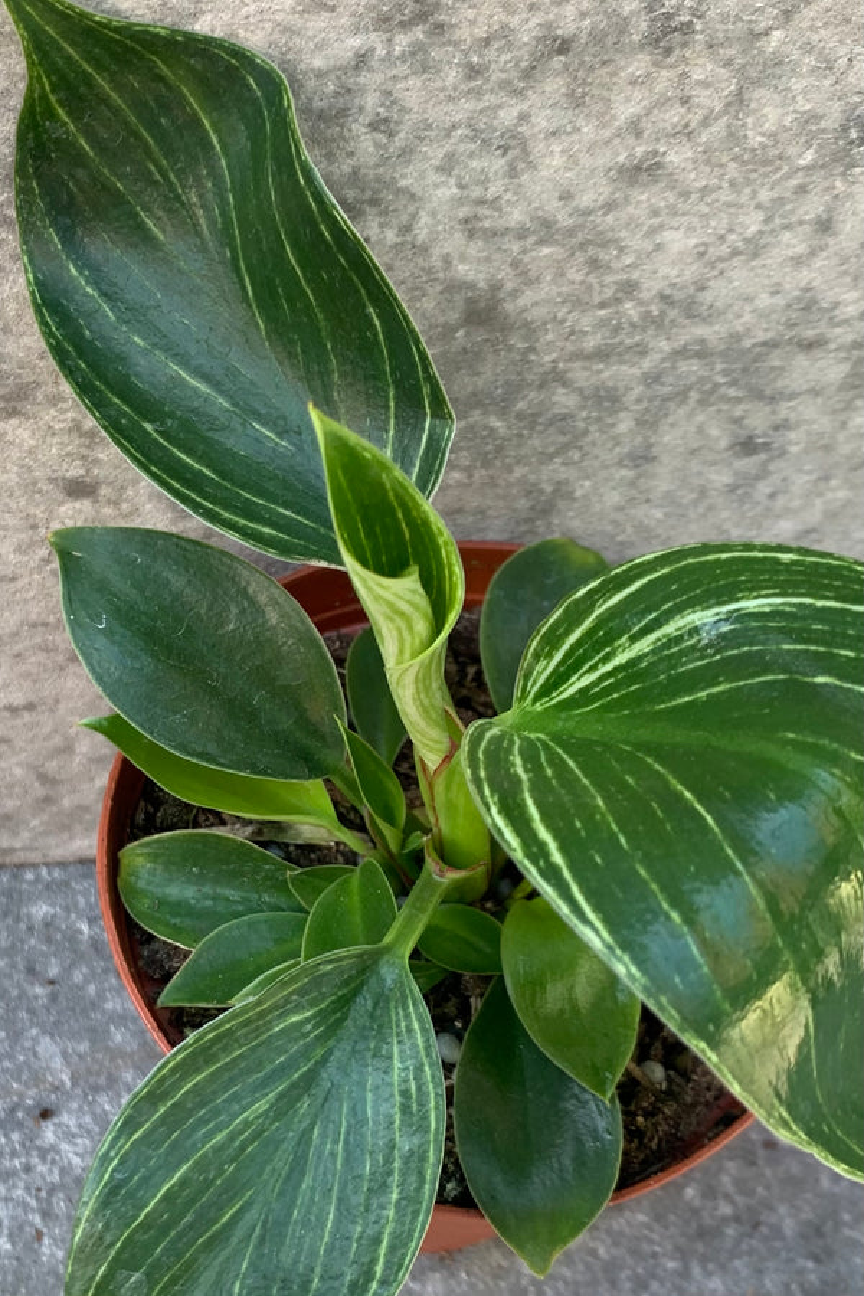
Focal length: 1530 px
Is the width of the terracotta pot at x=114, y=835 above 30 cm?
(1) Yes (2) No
(2)
